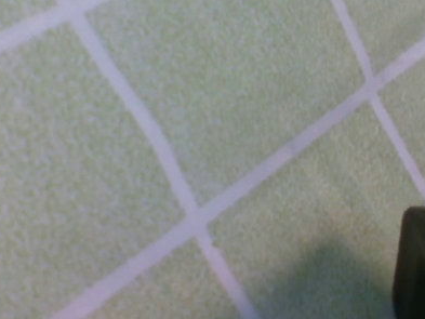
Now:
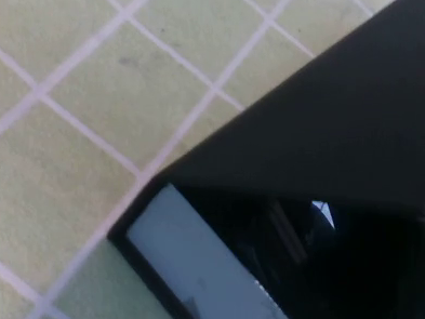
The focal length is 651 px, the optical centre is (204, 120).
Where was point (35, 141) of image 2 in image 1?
[350, 163]
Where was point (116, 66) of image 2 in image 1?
out of view
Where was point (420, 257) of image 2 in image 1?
on the gripper
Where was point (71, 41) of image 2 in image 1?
[424, 20]
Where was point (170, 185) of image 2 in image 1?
moved
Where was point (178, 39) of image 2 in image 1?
out of view
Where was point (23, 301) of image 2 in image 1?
out of view
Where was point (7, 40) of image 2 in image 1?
out of view
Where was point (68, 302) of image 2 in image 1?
out of view
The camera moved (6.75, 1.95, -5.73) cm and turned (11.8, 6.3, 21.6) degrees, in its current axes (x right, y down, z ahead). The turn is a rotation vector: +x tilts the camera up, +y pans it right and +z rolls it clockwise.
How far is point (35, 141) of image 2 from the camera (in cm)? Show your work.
Same point in image 1: (350, 163)
Lens distortion: small
Without the rotation = (350, 163) rotated by (-11.8, -6.3, -21.6) degrees = (311, 251)
Parallax in x = 311 − 35 = 276 px
Pixels from centre = 311 − 204 = 107 px
Depth = (focal length × move right − pixels from centre × move ahead) ÷ parallax = (651 × 6.75 − 107 × (-5.73)) ÷ 276 = (4394.25 − (-613.11)) ÷ 276 = 5007.36 ÷ 276 = 18.1 cm
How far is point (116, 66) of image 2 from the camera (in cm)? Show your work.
Same point in image 1: out of view, so can't triangulate
Depth by eye ≈ 20.8 cm
